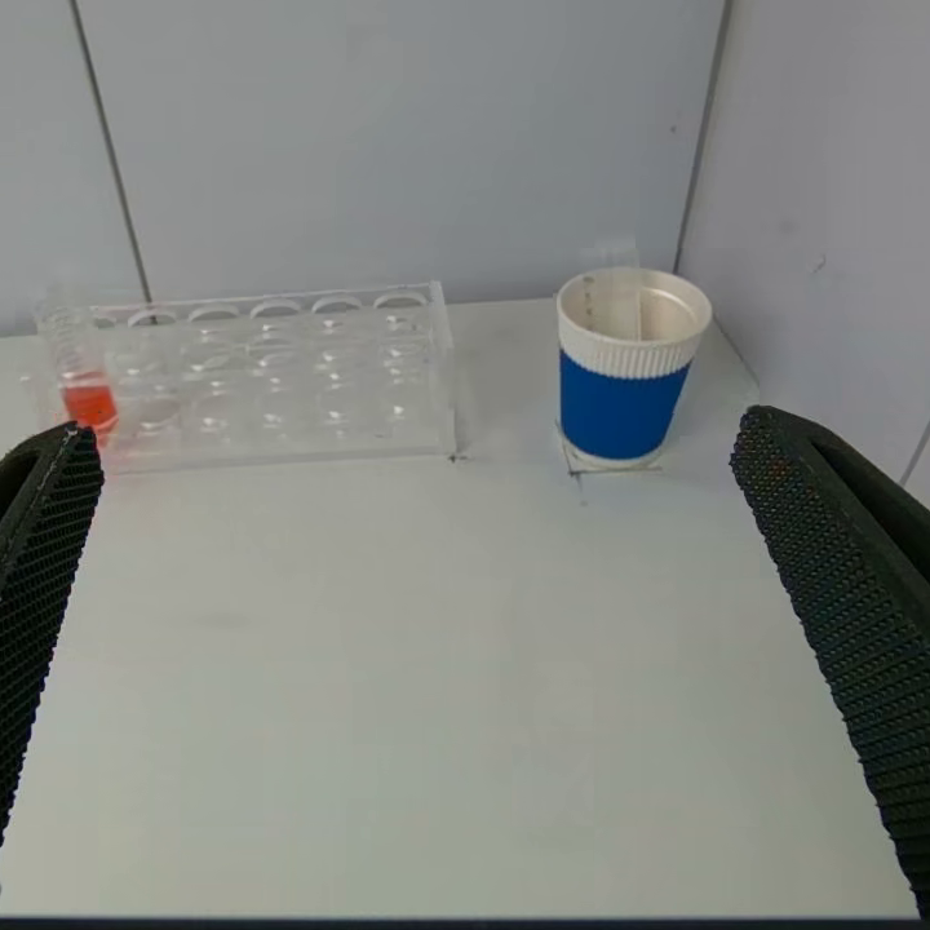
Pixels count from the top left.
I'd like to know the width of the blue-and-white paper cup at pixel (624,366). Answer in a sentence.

The blue-and-white paper cup at pixel (624,366) is roughly 6.3 centimetres across.

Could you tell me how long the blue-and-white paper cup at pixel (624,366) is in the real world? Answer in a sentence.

Taking its longest dimension, the blue-and-white paper cup at pixel (624,366) measures about 10.7 centimetres.

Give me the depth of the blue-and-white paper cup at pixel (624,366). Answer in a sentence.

From the lens, the blue-and-white paper cup at pixel (624,366) is about 41.8 centimetres away.

